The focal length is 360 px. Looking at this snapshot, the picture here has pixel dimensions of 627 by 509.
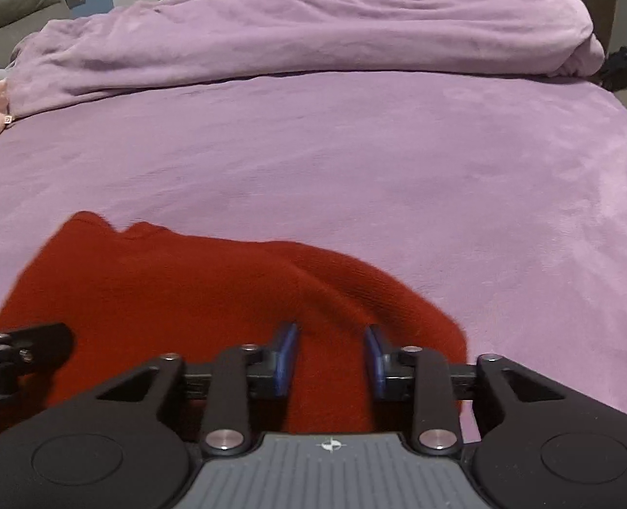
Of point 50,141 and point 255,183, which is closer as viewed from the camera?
point 255,183

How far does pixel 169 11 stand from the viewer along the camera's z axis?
2.204 ft

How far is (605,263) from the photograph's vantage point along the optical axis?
20.5cm

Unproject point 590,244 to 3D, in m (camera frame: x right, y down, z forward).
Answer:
(0.215, -0.007, 0.220)

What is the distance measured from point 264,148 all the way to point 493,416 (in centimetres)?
33.4

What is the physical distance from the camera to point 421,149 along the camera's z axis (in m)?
0.332

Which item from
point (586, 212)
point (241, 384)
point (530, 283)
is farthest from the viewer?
point (586, 212)

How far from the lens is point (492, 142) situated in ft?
1.108

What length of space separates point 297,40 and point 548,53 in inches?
18.20

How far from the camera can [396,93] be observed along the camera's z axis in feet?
1.470

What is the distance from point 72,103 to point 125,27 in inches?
9.09

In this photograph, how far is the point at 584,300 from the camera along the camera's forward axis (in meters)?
0.186

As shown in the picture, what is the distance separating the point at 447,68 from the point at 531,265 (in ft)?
1.432

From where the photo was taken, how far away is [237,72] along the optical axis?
1.752 ft

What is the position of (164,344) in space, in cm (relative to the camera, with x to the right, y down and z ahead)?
(-5.9, 3.5, 13.0)

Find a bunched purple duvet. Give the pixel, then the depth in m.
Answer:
[303,32], 0.519 m

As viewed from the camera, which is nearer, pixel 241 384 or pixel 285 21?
pixel 241 384

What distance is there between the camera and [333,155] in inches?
13.07
